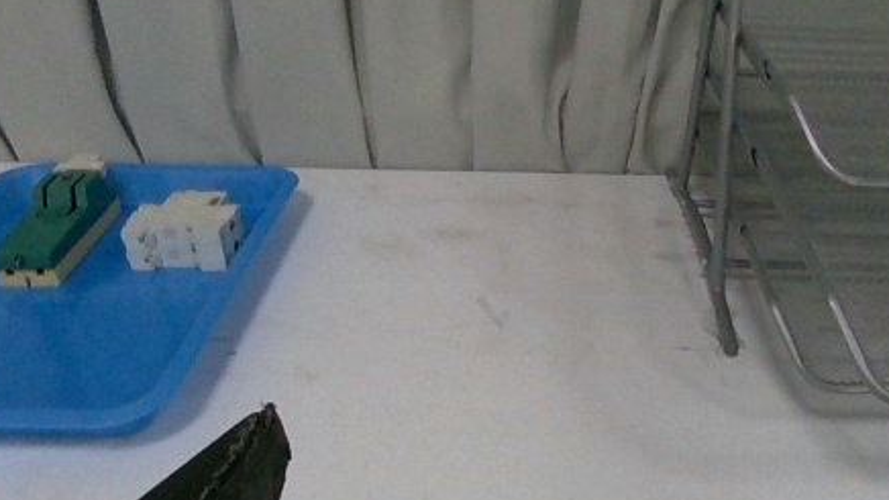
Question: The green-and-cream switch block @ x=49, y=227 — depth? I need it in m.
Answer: 0.602 meters

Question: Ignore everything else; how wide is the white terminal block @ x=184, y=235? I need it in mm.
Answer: 85 millimeters

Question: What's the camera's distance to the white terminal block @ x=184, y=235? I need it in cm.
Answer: 58.8 centimeters

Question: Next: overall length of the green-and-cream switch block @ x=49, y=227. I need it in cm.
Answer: 11.7 centimeters

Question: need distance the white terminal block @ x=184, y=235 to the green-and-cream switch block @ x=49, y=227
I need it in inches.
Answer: 4.3 inches

